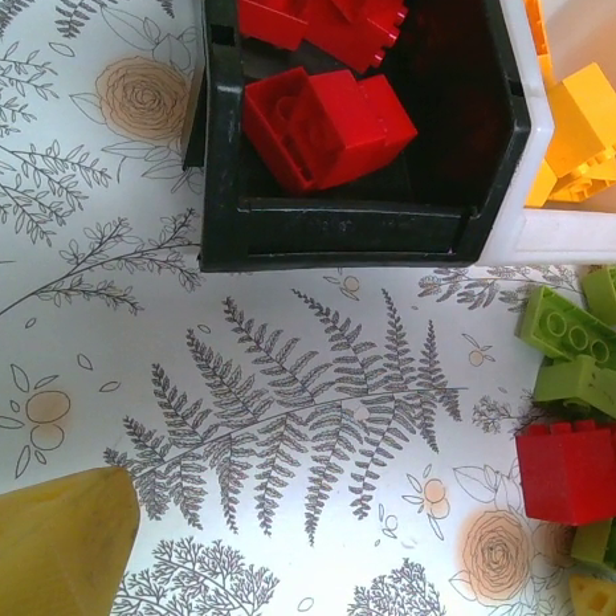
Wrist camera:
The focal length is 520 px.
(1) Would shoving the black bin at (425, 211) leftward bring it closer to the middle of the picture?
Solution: yes
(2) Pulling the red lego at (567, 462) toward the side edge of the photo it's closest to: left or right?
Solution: right
